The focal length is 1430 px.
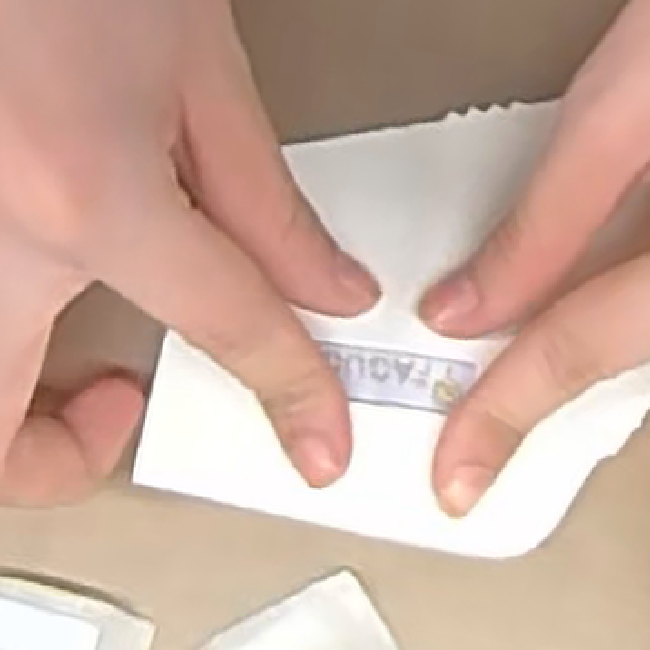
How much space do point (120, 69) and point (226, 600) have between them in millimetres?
102

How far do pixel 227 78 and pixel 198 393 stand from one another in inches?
2.40

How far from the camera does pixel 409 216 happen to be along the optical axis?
29.2cm

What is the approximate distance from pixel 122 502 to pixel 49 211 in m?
0.07

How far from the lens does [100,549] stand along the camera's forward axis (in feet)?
0.92

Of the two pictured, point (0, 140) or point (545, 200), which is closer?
point (0, 140)

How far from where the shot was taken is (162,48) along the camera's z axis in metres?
0.24

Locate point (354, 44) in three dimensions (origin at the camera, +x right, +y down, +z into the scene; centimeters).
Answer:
(0.7, -6.0, 31.0)

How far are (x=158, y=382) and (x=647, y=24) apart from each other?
0.372 feet

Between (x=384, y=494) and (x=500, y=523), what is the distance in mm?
23

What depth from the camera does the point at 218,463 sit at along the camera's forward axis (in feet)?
0.91

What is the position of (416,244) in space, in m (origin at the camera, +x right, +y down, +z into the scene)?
(0.019, -0.016, 0.290)

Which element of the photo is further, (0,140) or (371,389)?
(371,389)

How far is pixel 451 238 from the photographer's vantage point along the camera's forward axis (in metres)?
0.29

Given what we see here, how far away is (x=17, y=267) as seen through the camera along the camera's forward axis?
243 mm

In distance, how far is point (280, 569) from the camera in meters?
0.28

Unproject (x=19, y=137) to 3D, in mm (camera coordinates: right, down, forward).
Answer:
(-47, -29, 227)

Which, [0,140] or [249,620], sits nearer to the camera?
[0,140]

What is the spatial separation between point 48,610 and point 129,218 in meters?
0.08

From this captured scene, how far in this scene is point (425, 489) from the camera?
0.28 m

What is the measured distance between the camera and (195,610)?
27.4cm
